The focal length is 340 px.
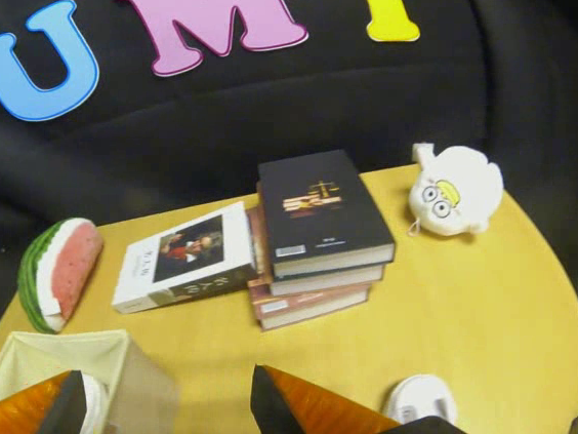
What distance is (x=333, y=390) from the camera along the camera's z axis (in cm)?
37.1

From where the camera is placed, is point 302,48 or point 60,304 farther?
point 302,48

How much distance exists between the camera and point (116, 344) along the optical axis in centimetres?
28.0

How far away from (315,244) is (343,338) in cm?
15.4

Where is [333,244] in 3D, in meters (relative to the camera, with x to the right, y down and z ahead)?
(0.057, 0.038, 0.418)

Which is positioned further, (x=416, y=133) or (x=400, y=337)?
(x=416, y=133)

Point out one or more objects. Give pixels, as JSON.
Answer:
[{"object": "table", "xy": [466, 321]}]

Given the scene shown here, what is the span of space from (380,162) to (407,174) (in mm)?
154

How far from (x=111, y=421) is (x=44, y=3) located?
2.821ft

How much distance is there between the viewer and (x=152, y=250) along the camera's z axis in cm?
56.7

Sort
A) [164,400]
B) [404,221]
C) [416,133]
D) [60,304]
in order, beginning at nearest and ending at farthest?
[164,400] → [60,304] → [404,221] → [416,133]

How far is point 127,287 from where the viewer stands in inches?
20.11

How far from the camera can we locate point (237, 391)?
15.07 inches

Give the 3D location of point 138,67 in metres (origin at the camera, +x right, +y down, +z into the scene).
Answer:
(-0.284, -0.375, 0.598)

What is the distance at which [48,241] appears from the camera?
1.642ft

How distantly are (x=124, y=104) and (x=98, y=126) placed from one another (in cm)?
9.0

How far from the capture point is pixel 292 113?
0.735 m

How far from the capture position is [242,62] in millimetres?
645
